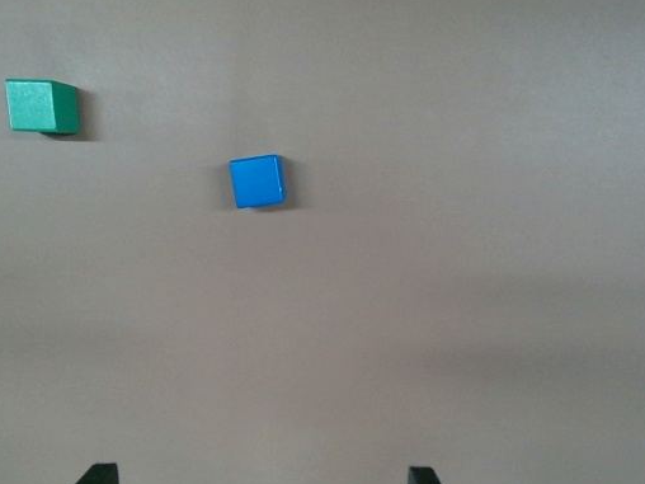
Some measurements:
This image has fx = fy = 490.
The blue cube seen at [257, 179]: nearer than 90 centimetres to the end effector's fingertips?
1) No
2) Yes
2
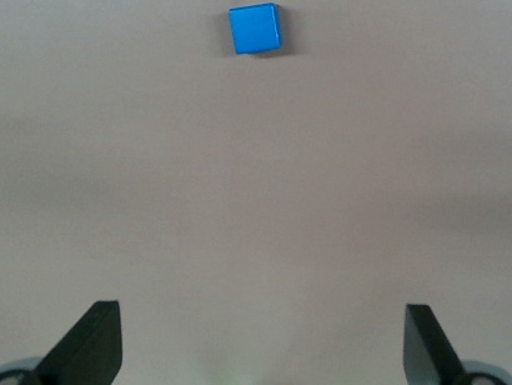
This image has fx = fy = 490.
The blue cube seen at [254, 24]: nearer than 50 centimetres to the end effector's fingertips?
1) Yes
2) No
1
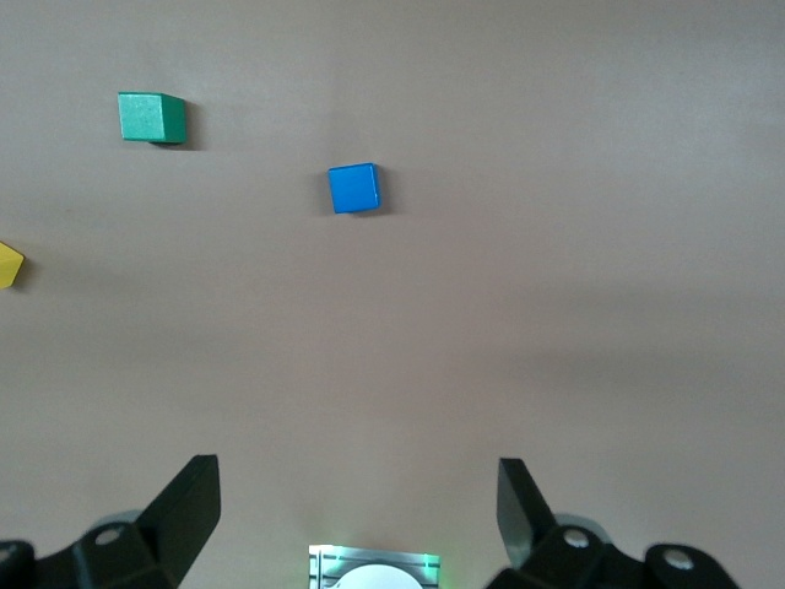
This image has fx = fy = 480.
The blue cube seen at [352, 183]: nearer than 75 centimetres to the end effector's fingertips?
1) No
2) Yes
2
